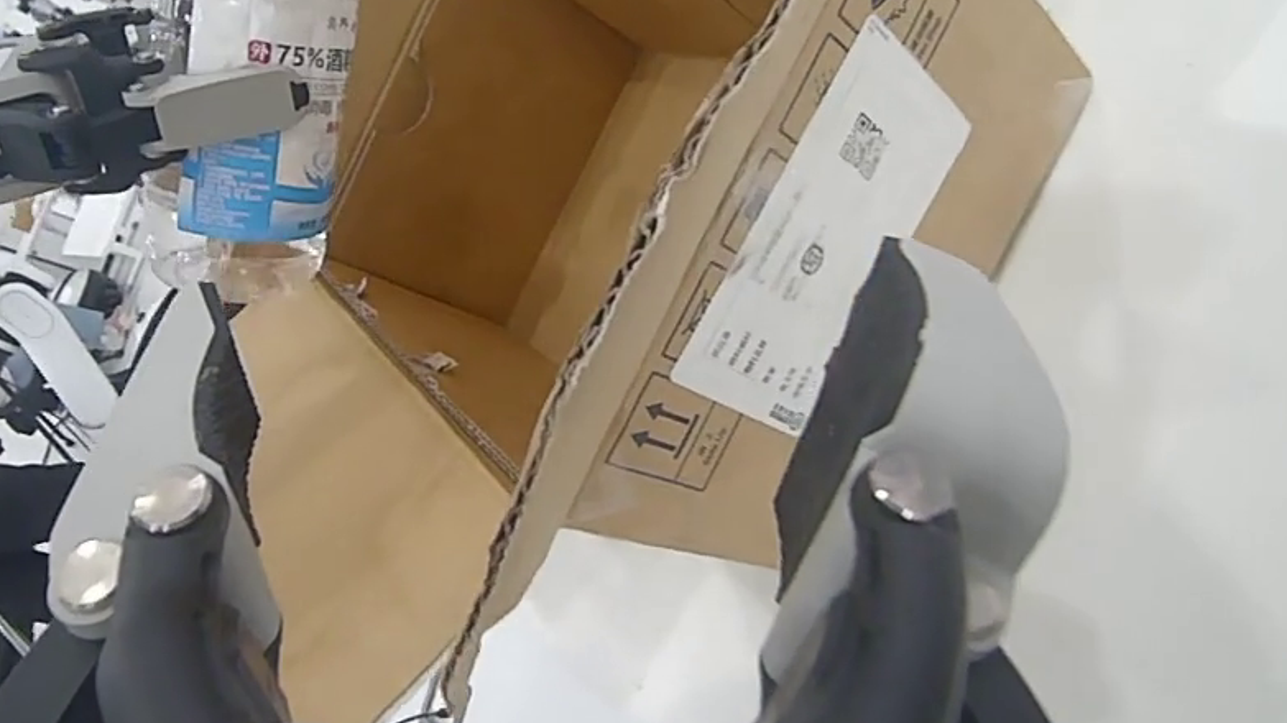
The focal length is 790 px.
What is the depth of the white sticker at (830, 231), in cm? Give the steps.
Physical span ≈ 12.0 cm
Opposite edges: (730, 408), (923, 68)
Apparent span = sqrt((923 - 730)^2 + (408 - 68)^2) = 391 px
Distance = focal length * physical span / apparent span = 790 * 12.0 / 391 = 24.2 cm
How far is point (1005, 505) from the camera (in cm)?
7.8
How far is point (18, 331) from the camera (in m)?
2.093
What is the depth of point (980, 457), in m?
0.078
